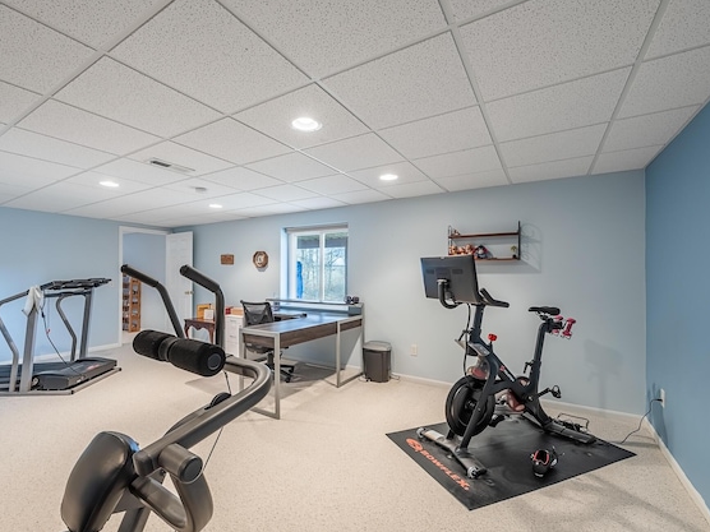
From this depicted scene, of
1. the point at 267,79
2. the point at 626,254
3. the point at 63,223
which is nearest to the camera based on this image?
the point at 267,79

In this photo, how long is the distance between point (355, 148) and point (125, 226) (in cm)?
541

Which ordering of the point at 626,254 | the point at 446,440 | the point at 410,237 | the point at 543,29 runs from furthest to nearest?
the point at 410,237, the point at 626,254, the point at 446,440, the point at 543,29

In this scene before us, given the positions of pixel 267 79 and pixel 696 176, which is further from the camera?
pixel 696 176

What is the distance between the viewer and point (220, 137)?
2.25 metres

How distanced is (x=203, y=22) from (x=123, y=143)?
1.53 m

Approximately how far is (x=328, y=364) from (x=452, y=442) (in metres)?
2.48

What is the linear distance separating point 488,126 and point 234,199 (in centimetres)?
310

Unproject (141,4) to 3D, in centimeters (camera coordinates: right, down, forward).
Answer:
(-75, -91, 113)

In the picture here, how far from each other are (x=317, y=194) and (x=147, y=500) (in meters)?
3.50

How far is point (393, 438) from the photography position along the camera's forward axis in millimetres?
2784

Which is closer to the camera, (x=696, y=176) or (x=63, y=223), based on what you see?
(x=696, y=176)

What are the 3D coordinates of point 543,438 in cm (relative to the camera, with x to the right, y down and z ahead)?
(153, 142, 285)

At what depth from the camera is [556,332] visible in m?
3.01

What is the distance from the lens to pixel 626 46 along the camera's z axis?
57.0 inches

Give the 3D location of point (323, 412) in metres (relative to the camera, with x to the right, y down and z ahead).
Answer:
(-0.32, 1.43, 3.25)

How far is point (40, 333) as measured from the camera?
4.91 m

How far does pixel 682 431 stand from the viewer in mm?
2335

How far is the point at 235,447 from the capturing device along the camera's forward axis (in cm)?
257

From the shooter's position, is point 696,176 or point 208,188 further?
point 208,188

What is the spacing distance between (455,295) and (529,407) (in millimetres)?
1138

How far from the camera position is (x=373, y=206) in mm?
4520

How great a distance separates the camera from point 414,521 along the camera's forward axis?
1.87 meters
